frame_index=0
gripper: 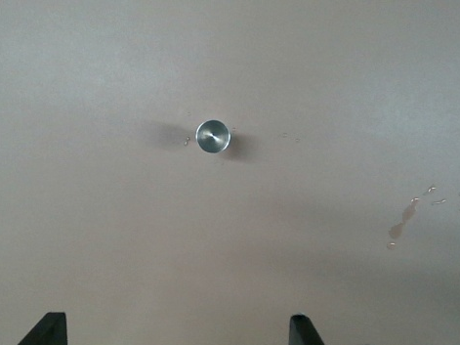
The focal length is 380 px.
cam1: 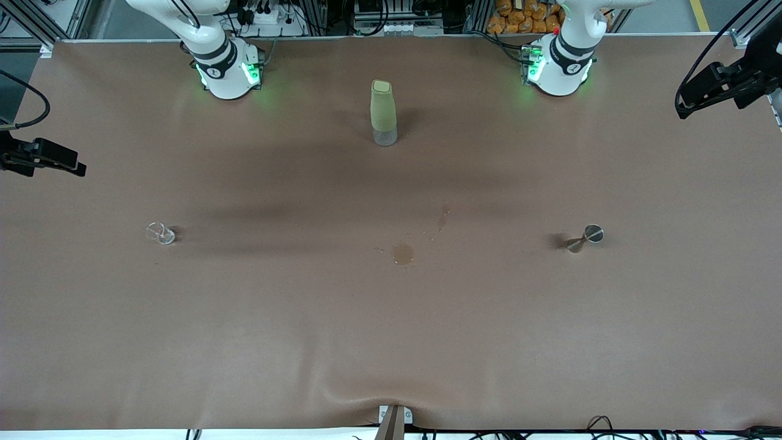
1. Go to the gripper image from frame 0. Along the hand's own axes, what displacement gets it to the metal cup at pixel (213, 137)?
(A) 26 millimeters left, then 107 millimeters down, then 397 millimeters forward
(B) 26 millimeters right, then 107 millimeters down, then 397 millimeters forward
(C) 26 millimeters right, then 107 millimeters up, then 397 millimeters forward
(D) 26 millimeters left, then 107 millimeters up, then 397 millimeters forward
(C) 26 millimeters right, then 107 millimeters up, then 397 millimeters forward
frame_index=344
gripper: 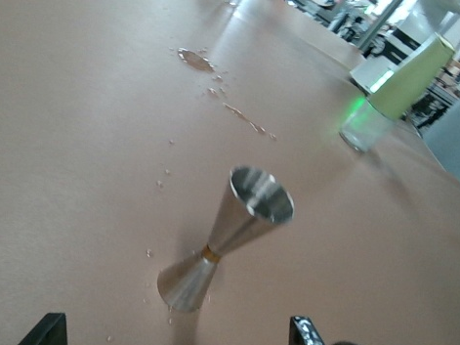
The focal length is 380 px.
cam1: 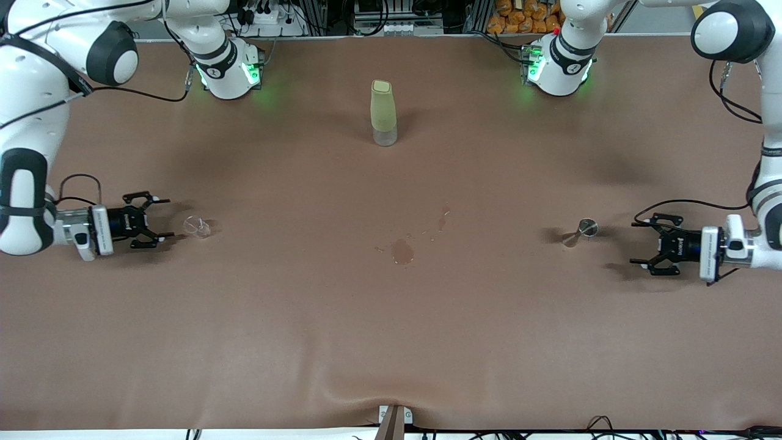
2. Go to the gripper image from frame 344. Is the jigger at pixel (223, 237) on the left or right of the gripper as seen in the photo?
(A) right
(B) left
(A) right
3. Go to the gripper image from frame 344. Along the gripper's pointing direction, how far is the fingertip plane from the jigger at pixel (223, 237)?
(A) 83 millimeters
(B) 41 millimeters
(A) 83 millimeters
